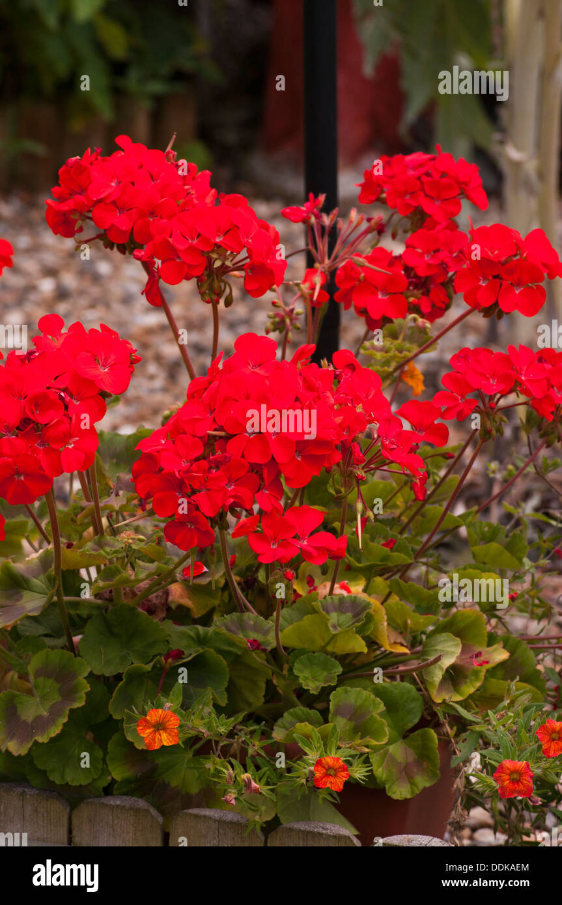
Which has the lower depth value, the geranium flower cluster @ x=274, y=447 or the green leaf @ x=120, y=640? the geranium flower cluster
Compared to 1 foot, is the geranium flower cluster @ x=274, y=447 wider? no
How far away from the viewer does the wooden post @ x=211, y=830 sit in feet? 4.3 feet
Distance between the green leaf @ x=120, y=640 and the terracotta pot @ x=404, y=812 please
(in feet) 1.0 feet
